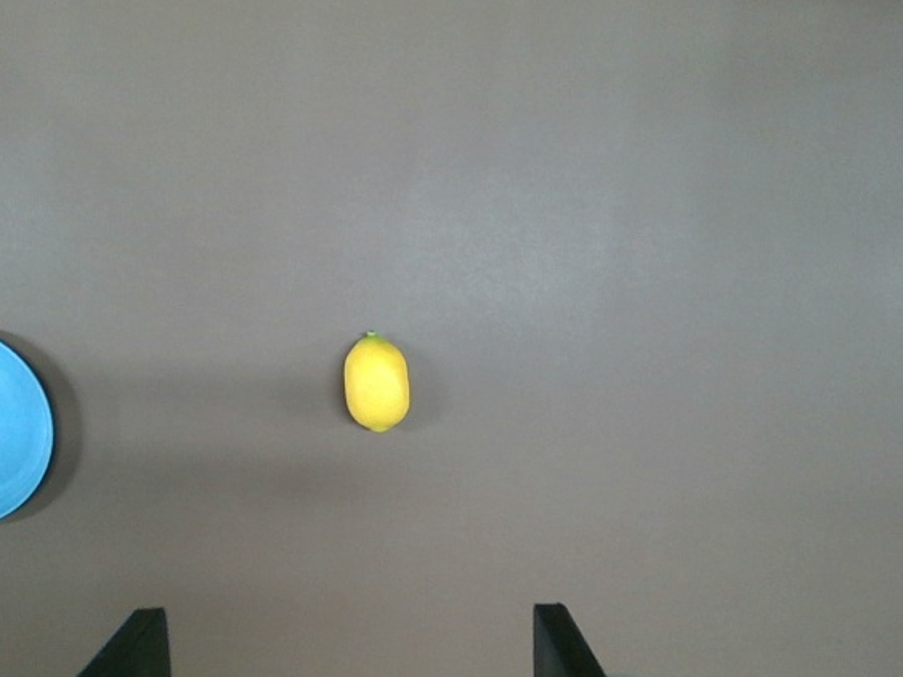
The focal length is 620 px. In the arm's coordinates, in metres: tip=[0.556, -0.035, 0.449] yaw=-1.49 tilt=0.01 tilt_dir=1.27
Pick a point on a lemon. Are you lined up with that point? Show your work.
Lemon: pixel (377, 389)
Going straight down, the gripper lands at: (382, 406)
Offset right in the picture ≈ -0.004 m
Offset up in the picture ≈ 0.015 m
Picture right, in the arm's axes = (cos(yaw), sin(yaw)) = (cos(-1.49), sin(-1.49)) = (0.081, -0.997)
Picture up, in the arm's axes = (-sin(yaw), cos(yaw)) = (0.997, 0.081)
Move = offset right · picture right + offset up · picture up = -0.004 · (0.081, -0.997) + 0.015 · (0.997, 0.081) = (0.015, 0.005) m
Goal = tip + move = (0.556, -0.035) + (0.015, 0.005) = (0.571, -0.030) m
Distance to move = √(0.015² + 0.005²) = 0.016 m
Lined up (within 0.02 m)? 0.016 < 0.02, so yes
